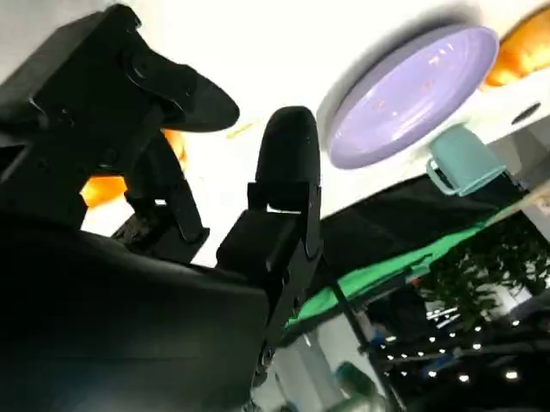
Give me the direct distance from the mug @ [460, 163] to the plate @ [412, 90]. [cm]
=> 21.4 centimetres
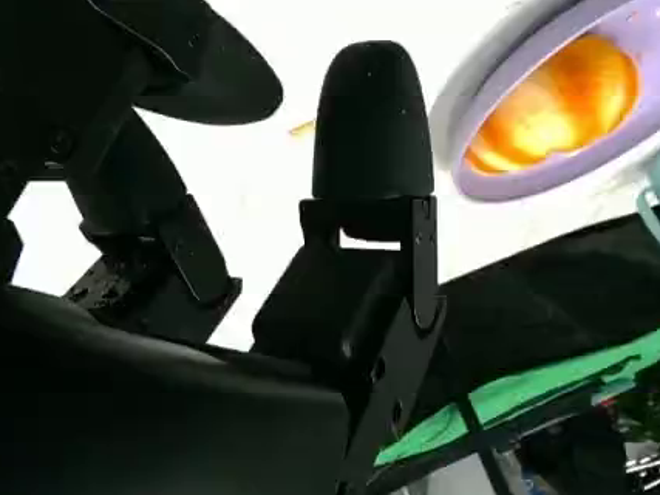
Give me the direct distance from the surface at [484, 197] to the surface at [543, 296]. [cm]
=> 64.7 centimetres
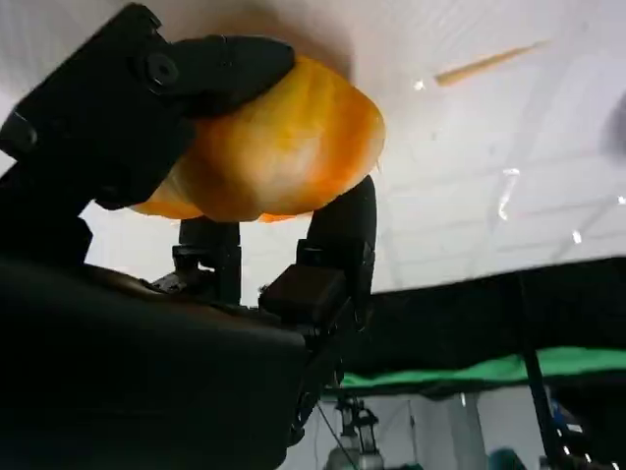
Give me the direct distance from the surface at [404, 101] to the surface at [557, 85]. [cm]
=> 6.8 centimetres
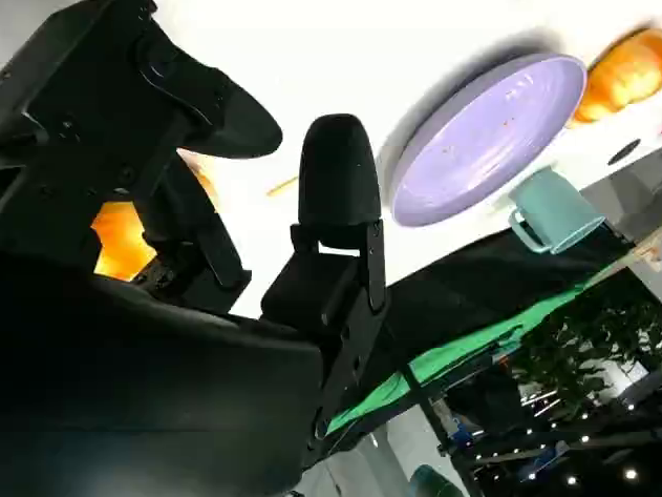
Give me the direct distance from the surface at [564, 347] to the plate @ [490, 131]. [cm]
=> 392.3 centimetres
